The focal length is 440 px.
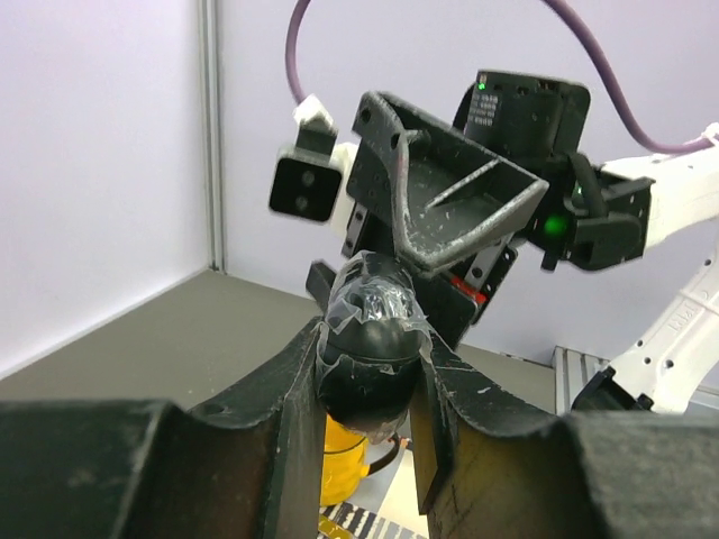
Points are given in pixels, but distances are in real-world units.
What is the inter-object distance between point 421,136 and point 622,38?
1.889 ft

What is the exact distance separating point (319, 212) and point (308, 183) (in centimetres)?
2.1

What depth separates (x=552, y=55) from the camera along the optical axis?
635 millimetres

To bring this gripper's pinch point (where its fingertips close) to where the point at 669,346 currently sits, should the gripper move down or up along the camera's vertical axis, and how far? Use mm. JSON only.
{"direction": "down", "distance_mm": 55}

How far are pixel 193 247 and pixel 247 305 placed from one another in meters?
0.214

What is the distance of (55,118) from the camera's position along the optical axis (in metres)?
0.602

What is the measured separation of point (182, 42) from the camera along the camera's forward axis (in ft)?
2.535

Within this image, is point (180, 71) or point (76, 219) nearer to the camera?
point (76, 219)

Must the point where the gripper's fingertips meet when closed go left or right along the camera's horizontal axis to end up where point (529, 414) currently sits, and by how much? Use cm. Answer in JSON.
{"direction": "right", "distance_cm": 2.5}

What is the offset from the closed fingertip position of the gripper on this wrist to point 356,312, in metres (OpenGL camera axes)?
(-0.003, 0.008, 0.036)

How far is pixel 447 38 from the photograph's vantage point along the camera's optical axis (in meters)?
0.676

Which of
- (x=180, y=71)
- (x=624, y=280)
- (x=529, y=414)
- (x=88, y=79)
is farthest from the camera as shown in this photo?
(x=180, y=71)

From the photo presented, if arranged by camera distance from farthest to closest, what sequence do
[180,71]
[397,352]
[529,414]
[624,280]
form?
[180,71]
[624,280]
[397,352]
[529,414]

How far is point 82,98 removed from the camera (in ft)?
2.064

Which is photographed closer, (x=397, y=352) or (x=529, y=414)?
(x=529, y=414)

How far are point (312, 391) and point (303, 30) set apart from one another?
2.613 ft

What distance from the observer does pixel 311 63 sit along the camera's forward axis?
2.505 ft

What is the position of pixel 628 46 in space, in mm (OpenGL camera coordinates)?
(364, 309, -600)

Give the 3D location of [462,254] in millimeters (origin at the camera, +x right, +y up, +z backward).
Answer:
(33, 5, -150)

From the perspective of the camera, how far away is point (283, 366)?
9.8 cm

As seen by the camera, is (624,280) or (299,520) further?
(624,280)

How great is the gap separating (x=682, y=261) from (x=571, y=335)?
20.8cm

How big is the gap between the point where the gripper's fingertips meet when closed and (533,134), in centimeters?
17.9

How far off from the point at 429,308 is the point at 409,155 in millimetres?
82

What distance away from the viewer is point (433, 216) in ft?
0.526

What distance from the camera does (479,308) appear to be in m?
0.222

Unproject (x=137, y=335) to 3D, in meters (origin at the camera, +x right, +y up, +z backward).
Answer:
(-0.368, -0.105, -0.704)
